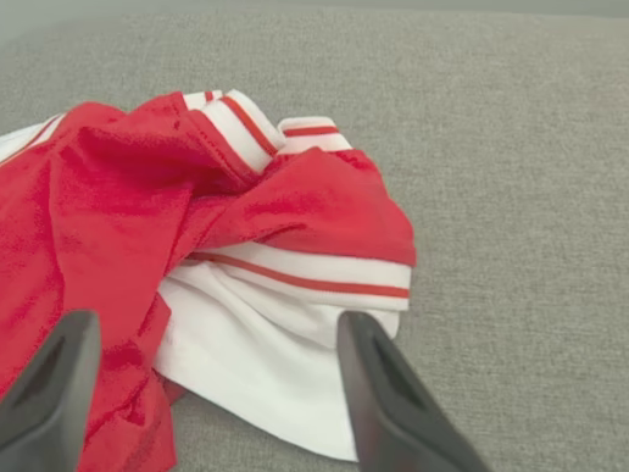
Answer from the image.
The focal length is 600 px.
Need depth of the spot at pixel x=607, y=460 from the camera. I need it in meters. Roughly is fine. 0.22 m
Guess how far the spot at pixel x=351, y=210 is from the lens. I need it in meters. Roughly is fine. 0.22 m
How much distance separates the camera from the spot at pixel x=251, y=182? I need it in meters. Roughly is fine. 0.22 m
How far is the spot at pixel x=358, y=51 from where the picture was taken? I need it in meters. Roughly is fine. 0.37 m
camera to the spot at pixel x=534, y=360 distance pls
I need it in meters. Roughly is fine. 0.24 m
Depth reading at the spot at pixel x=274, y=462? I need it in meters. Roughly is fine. 0.21 m
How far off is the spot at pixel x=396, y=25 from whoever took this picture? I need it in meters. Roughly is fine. 0.39 m
